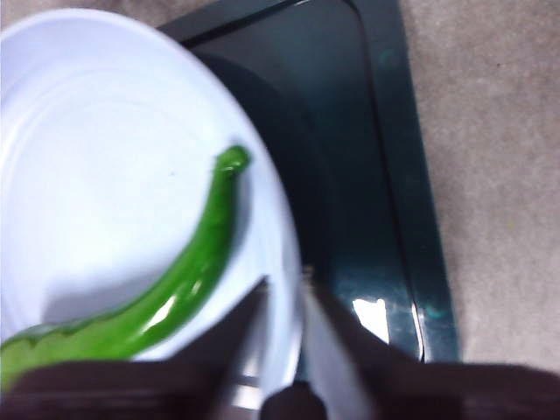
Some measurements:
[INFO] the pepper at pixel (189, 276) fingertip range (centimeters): 4.1
